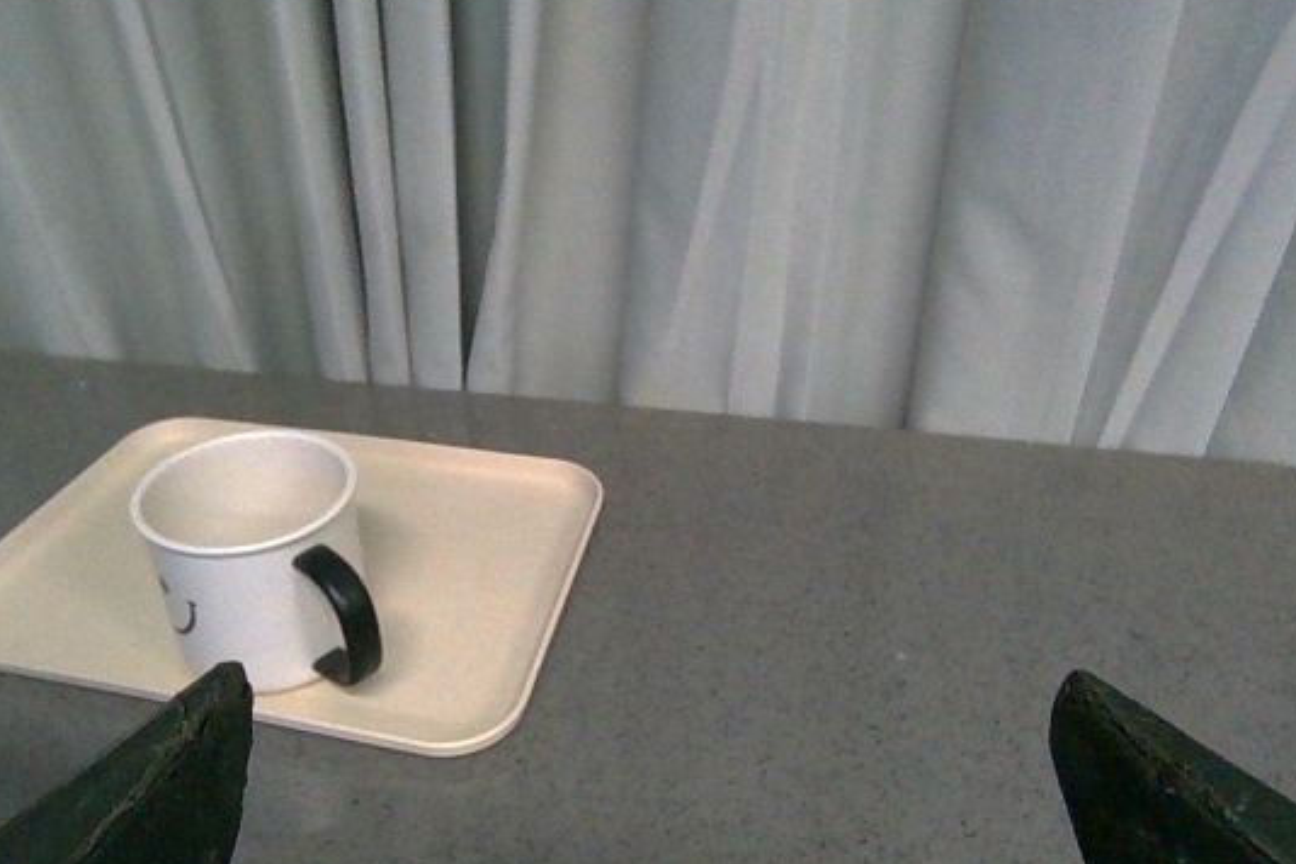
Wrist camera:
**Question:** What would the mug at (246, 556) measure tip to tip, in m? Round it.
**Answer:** Roughly 0.12 meters at its longest.

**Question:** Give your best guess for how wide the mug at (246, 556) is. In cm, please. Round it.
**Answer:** 8 centimeters wide.

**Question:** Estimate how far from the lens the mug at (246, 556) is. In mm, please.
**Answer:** About 385 millimeters.

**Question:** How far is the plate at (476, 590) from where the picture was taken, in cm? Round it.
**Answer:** Roughly 50 centimeters.

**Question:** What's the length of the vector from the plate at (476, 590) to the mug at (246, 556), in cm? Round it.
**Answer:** approx 14 centimeters

